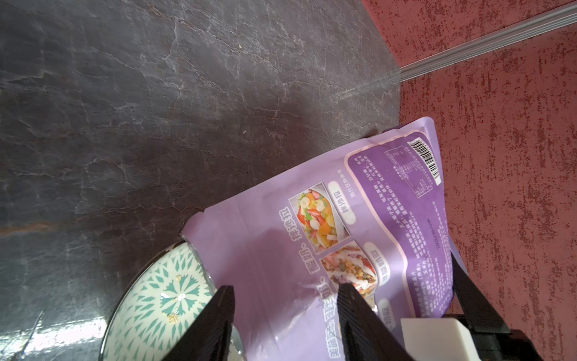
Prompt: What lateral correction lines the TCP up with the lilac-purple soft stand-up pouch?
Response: 42 millimetres right

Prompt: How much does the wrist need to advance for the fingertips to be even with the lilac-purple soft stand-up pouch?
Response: 50 millimetres

